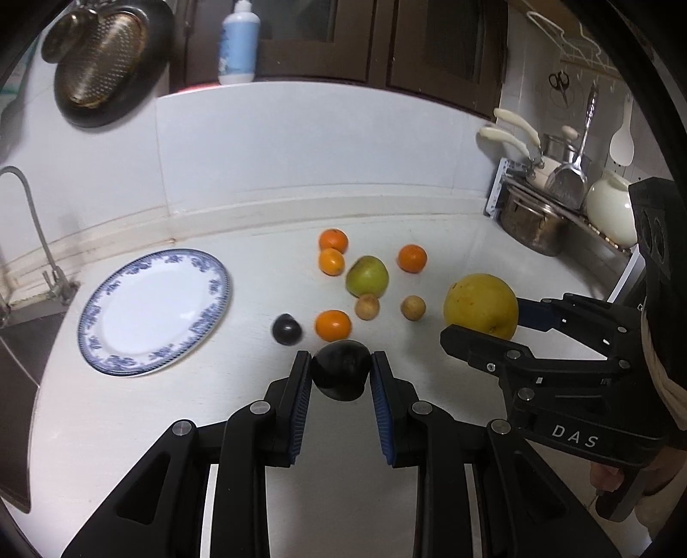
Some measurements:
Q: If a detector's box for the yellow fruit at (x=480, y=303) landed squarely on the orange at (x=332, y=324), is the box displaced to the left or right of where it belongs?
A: left
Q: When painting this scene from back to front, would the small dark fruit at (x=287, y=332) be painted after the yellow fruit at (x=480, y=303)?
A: no
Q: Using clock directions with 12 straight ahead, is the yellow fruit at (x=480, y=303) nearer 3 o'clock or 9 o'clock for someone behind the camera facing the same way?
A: 3 o'clock
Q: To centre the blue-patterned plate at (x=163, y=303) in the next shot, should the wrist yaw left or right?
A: left
